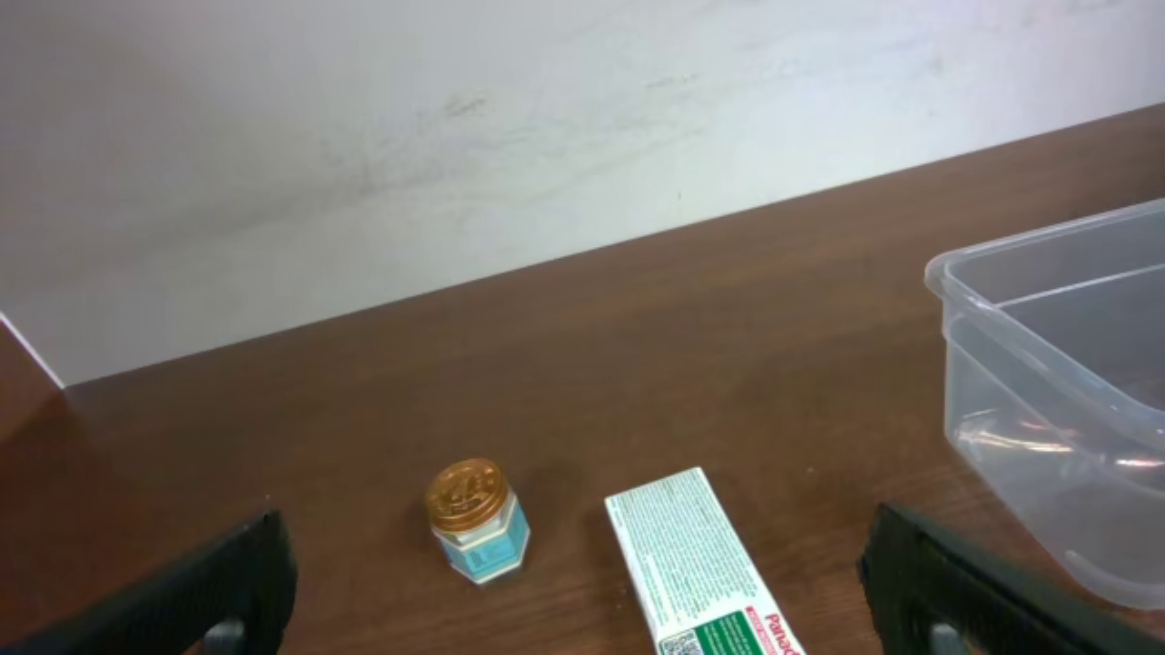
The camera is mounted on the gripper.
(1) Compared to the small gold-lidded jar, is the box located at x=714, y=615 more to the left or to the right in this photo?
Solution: Right
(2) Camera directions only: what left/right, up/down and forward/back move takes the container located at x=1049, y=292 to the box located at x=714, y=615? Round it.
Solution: 17 cm left, then 13 cm down, then 6 cm back
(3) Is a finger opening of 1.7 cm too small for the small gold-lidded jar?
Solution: Yes
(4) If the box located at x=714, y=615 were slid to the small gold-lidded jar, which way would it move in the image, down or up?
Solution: Up
